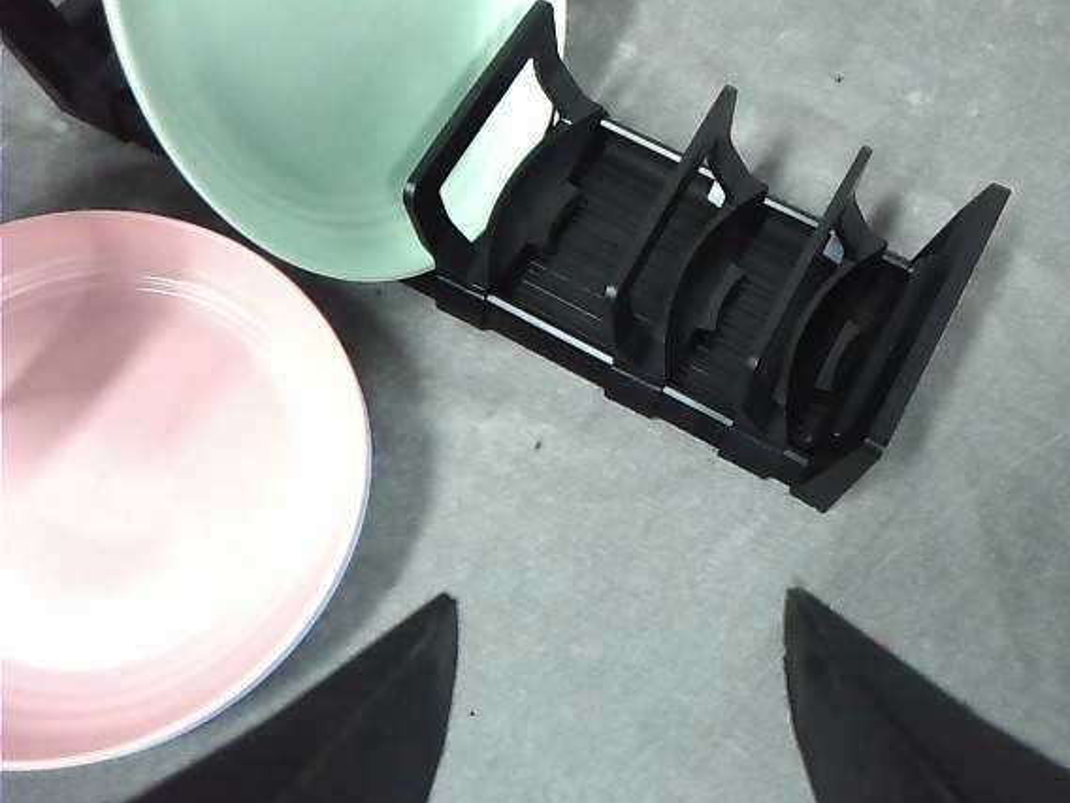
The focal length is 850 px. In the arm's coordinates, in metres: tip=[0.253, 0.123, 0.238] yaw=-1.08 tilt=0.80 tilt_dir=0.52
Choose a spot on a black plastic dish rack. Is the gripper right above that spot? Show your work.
Black plastic dish rack: pixel (726, 313)
Spot straight below the gripper: (628, 732)
Offset right in the picture ≈ 0.038 m
Offset up in the picture ≈ 0.152 m
Picture right, in the arm's axes = (cos(yaw), sin(yaw)) = (cos(-1.08), sin(-1.08)) = (0.471, -0.882)
Picture up, in the arm's axes = (-sin(yaw), cos(yaw)) = (0.882, 0.471)
Move = offset right × picture right + offset up × picture up = 0.038 × (0.471, -0.882) + 0.152 × (0.882, 0.471) = (0.152, 0.038) m
Target = tip + move = (0.253, 0.123) + (0.152, 0.038) = (0.405, 0.161) m
Length of the move = √(0.152² + 0.038²) = 0.157 m
Lined up (within 0.02 m)? 0.157 ≥ 0.02, so no
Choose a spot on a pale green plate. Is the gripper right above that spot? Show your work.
Pale green plate: pixel (323, 98)
Spot straight below the gripper: (628, 732)
Offset right in the picture ≈ -0.115 m
Offset up in the picture ≈ 0.217 m
Picture right, in the arm's axes = (cos(yaw), sin(yaw)) = (cos(-1.08), sin(-1.08)) = (0.471, -0.882)
Picture up, in the arm's axes = (-sin(yaw), cos(yaw)) = (0.882, 0.471)
Move = offset right × picture right + offset up × picture up = -0.115 × (0.471, -0.882) + 0.217 × (0.882, 0.471) = (0.137, 0.204) m
Target = tip + move = (0.253, 0.123) + (0.137, 0.204) = (0.390, 0.327) m
Length of the move = √(0.137² + 0.204²) = 0.246 m
Lined up (within 0.02 m)? 0.246 ≥ 0.02, so no
